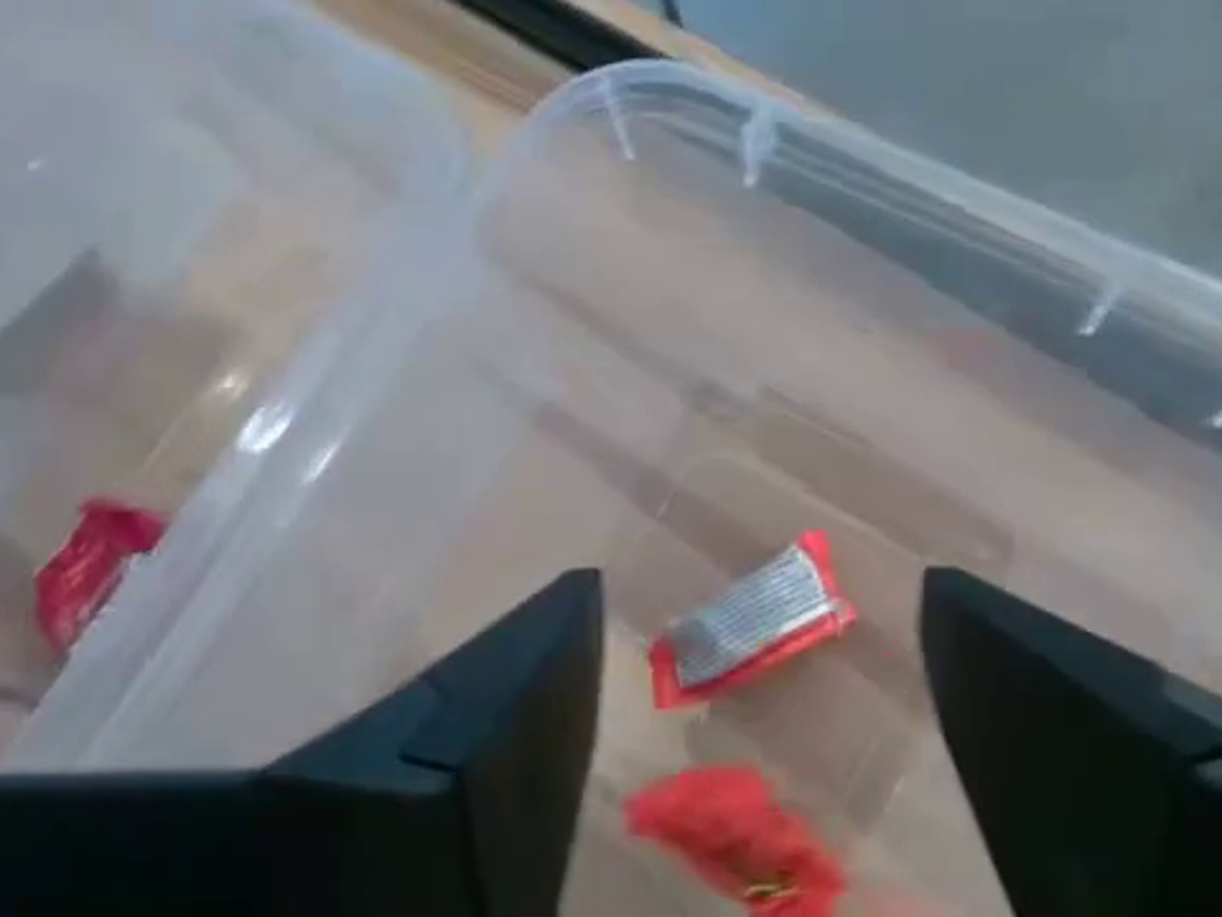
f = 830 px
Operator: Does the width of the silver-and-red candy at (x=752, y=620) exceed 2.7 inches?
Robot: no
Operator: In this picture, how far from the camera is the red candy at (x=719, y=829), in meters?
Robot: Its depth is about 0.285 meters.
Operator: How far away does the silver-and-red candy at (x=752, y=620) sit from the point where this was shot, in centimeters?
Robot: Estimated at 30.7 centimeters.
